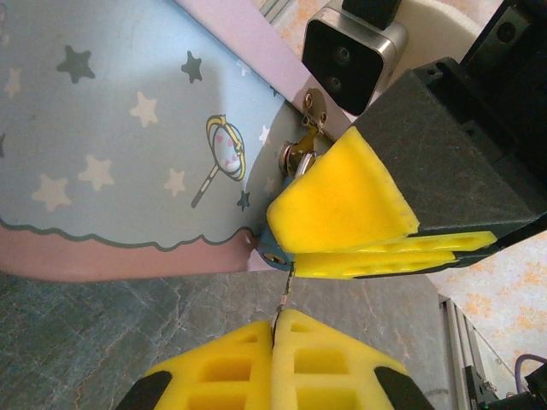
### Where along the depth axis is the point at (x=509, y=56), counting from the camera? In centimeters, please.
roughly 9.6 centimeters

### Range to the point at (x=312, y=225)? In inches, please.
roughly 3.6 inches

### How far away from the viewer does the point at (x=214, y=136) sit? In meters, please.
roughly 0.085 meters

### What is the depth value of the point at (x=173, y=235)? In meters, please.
roughly 0.080 meters

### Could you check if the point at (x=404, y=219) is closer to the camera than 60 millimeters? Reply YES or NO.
NO

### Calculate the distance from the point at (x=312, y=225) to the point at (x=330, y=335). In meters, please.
roughly 0.028 meters

